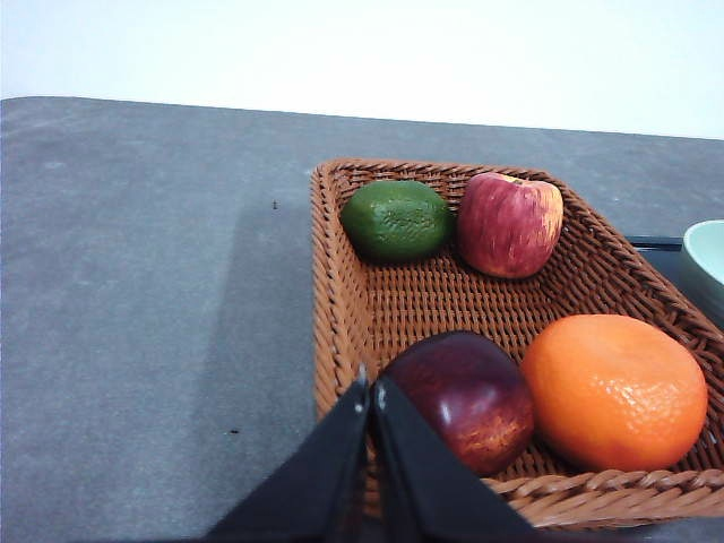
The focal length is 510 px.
How far off is point (308, 523) from whoever took this picture, in centimetres? A rough figure will do. Format: JSON
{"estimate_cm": 7}
Tell me how far into the scene point (491, 18) sits, measured from the camera. [centimetres] A rough figure will do. Format: JSON
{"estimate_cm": 66}
Based on this photo, what's the distance between point (520, 79) and point (139, 180), in centimetres? A rough figure will do. Format: JSON
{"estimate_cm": 51}
Point (139, 180) is less than 80cm from camera, true? Format: JSON
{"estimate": true}
Which is the more faraway one, point (300, 487) or point (552, 471)? Format: JSON
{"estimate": "point (552, 471)"}
Give me the depth of point (520, 79). [centimetres] A rough figure will do. Format: JSON
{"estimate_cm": 71}
How far off is point (407, 52) from whoever took this picture, in centimetres? A rough figure will do. Format: JSON
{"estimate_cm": 68}
